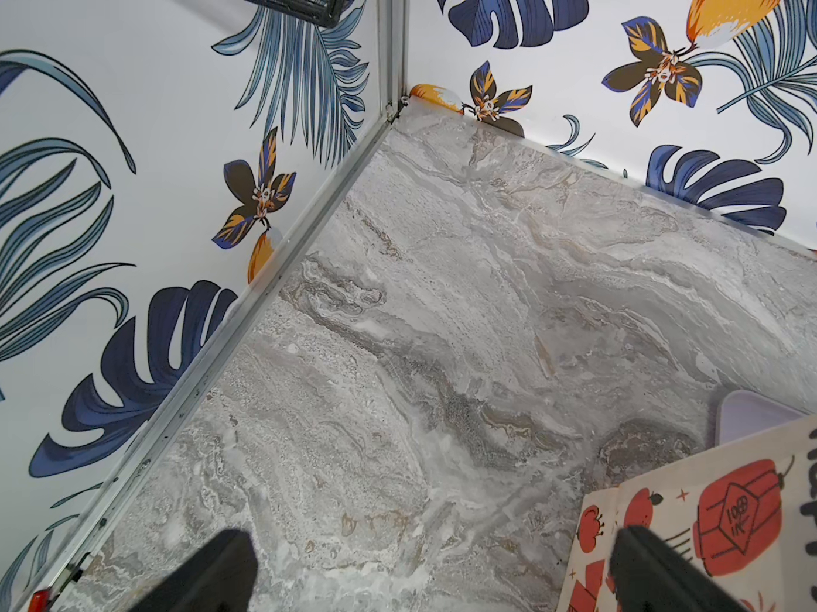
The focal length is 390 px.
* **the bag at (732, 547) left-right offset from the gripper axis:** Right by 13.4 centimeters.
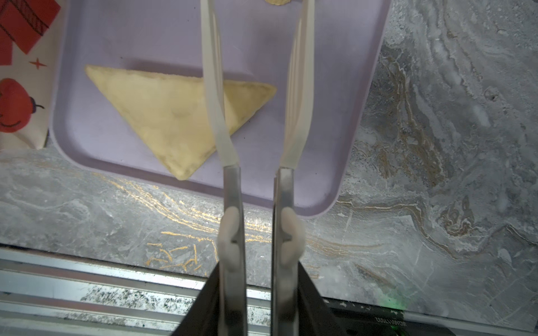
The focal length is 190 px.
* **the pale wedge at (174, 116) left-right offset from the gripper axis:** Left by 6.7 centimeters.
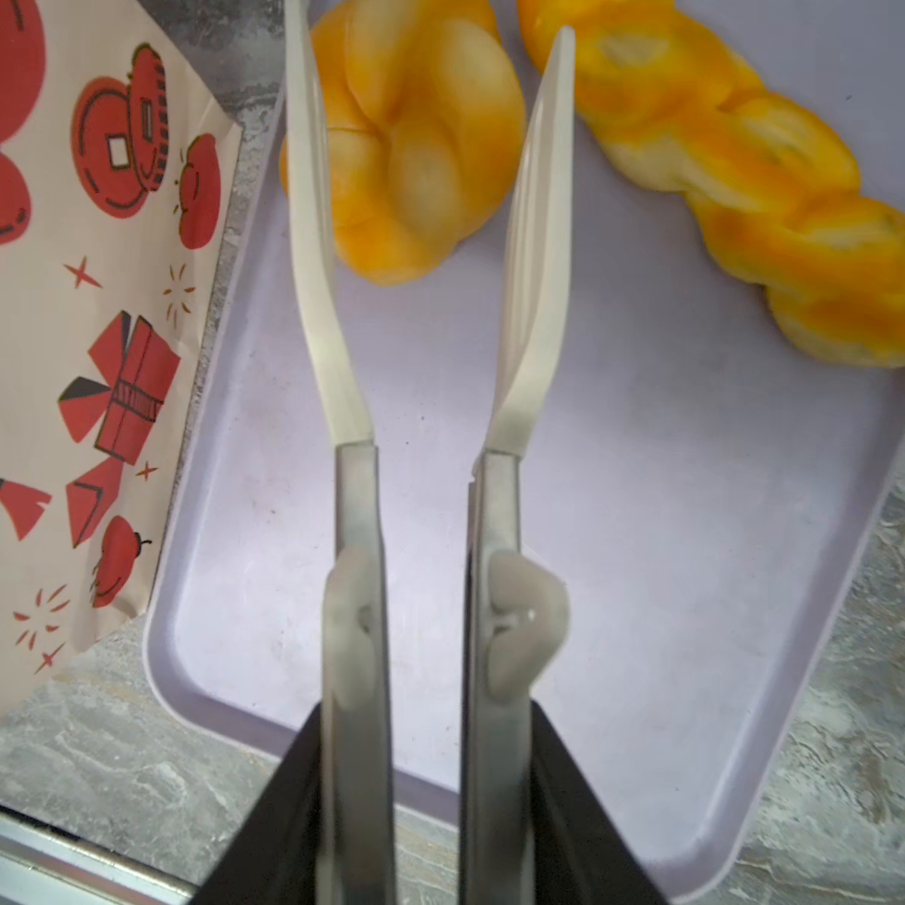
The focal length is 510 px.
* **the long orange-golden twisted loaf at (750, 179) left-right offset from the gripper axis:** Right by 10.4 centimeters.
